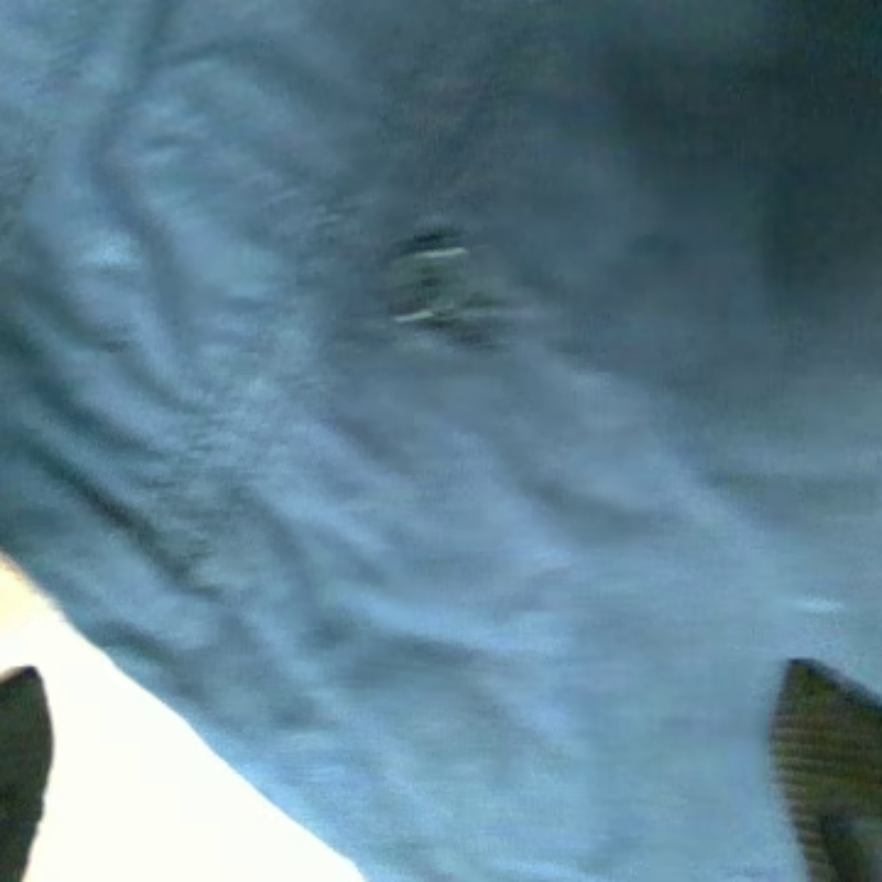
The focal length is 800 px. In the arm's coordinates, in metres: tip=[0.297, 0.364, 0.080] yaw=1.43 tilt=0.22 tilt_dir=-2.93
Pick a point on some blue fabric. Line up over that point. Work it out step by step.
Blue fabric: at (466, 559)
Where the gripper would land: (439, 500)
Offset right in the image ~ 0.007 m
Offset up in the image ~ -0.014 m
Image right, in the arm's axes = (cos(yaw), sin(yaw)) = (cos(1.43), sin(1.43)) = (0.140, 0.990)
Image up, in the arm's axes = (-sin(yaw), cos(yaw)) = (-0.990, 0.140)
Move = offset right * image right + offset up * image up = 0.007 * (0.140, 0.990) + (-0.014) * (-0.990, 0.140) = (0.015, 0.005) m
Target = tip + move = (0.297, 0.364) + (0.015, 0.005) = (0.312, 0.369) m
Distance to move = sqrt(0.015**2 + 0.005**2) = 0.016 m
Lined up before moving (within 0.02 m)? 0.016 < 0.02, so yes
